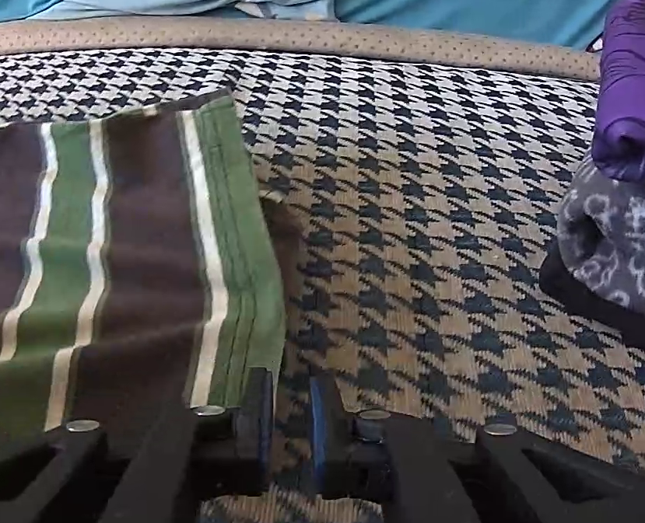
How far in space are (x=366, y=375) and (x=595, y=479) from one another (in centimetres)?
15.1

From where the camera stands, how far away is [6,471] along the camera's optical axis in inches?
2.79

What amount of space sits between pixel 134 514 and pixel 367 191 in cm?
26.5

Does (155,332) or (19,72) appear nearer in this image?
(155,332)

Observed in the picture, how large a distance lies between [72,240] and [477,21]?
1.369 ft

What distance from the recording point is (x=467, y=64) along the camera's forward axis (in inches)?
18.69

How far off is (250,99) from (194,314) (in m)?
0.220

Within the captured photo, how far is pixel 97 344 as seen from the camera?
19.2 cm

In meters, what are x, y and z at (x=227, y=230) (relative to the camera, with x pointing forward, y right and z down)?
(0.235, -0.039, -0.013)

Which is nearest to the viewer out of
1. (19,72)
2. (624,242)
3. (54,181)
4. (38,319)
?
(38,319)

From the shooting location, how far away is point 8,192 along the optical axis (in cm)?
25.8

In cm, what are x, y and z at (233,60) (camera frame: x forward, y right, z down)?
(43.5, -6.9, -15.9)

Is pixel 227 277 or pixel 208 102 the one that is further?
pixel 208 102

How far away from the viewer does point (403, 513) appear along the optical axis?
6.7cm

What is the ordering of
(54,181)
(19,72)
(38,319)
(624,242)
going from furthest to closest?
(19,72) > (54,181) > (624,242) > (38,319)

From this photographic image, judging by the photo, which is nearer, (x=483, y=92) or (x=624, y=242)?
(x=624, y=242)

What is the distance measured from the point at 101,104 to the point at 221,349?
256 mm

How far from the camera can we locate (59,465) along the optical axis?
2.84 inches

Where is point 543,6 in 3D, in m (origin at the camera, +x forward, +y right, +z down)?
(0.486, 0.213, -0.240)

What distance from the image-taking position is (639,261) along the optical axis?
22.5 cm

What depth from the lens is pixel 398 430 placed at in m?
0.092

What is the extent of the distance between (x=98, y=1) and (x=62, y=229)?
1.059 feet

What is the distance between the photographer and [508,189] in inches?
12.76
